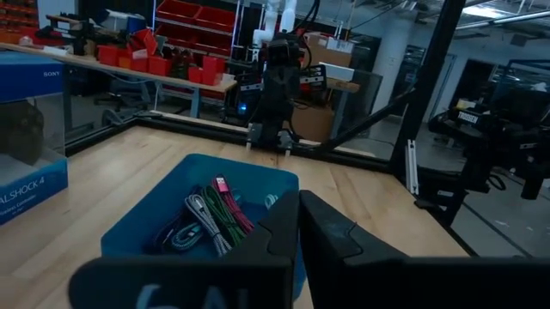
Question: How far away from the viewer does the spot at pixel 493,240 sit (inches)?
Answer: about 88.4 in

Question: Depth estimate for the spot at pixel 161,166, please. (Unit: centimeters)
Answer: about 55.0 cm

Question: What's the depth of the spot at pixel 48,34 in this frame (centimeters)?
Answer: about 229.6 cm

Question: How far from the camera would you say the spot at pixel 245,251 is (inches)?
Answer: about 2.4 in

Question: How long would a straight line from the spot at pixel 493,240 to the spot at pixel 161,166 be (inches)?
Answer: about 106.5 in

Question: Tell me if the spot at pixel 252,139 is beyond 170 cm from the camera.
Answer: no

